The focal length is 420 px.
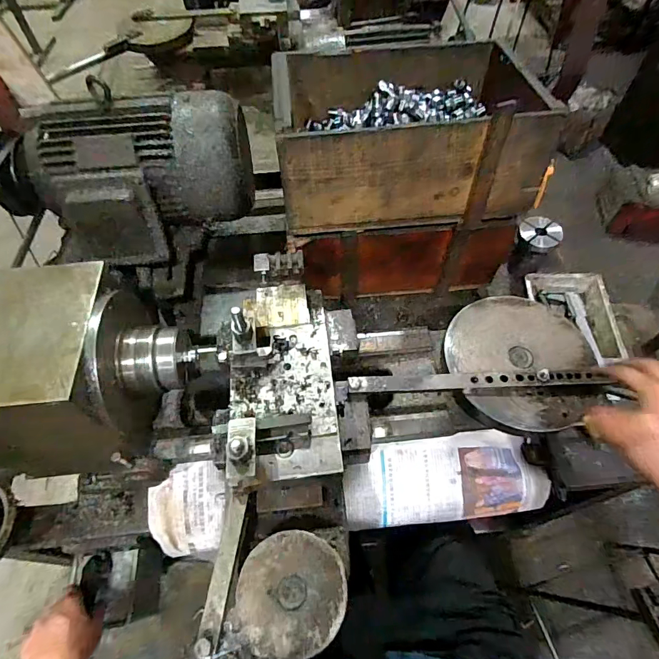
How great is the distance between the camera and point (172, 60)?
43.39 inches

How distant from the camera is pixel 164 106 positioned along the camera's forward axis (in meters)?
0.602

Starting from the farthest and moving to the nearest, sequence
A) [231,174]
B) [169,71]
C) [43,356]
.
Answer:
[169,71] > [231,174] > [43,356]

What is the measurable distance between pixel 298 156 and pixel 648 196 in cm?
187.6

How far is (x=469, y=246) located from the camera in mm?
663

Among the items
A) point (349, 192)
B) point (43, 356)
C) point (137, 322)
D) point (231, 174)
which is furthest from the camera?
point (137, 322)

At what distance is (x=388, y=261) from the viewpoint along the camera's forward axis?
68.8 centimetres

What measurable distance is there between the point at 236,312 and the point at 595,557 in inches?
52.62

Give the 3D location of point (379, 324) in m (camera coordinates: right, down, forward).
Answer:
(0.088, -0.009, 0.738)

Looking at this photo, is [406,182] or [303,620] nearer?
[303,620]

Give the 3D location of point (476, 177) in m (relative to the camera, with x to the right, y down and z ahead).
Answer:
(0.194, -0.201, 0.555)

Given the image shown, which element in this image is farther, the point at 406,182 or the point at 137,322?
the point at 137,322

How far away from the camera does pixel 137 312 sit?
725 millimetres

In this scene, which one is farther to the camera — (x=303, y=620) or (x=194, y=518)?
(x=194, y=518)

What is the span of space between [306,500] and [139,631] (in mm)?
997

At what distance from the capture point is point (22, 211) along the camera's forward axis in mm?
648

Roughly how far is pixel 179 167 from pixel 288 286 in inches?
9.18

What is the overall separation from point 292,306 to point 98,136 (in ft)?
1.201

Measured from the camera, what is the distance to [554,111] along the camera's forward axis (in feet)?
1.631

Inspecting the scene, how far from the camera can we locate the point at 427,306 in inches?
29.96

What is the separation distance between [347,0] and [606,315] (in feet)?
3.095

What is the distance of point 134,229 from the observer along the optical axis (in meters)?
0.593

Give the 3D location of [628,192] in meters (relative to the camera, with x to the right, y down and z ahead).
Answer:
(1.247, -0.569, 1.755)
